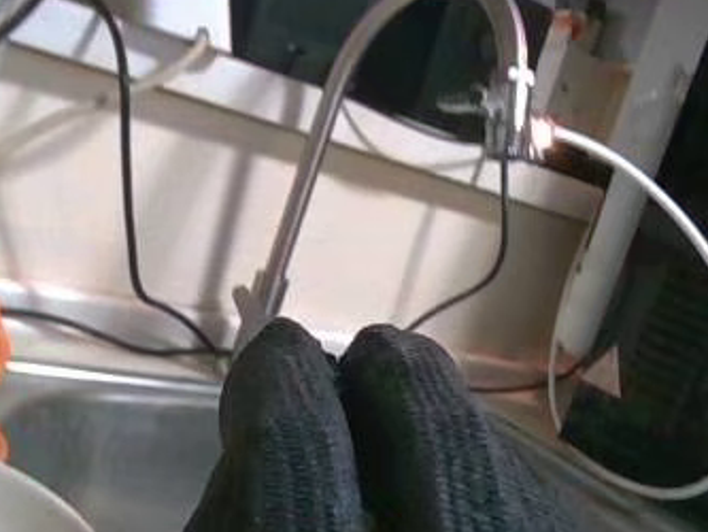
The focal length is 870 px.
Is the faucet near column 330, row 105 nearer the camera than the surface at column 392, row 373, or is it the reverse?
The surface at column 392, row 373.

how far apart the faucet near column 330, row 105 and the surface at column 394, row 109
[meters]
Approximately 0.190 m.

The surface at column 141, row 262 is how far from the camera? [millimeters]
Approximately 684 mm.

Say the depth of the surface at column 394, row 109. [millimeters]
Approximately 839 mm.

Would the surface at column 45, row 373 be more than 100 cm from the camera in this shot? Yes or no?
No.

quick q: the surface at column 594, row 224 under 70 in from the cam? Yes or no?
Yes.

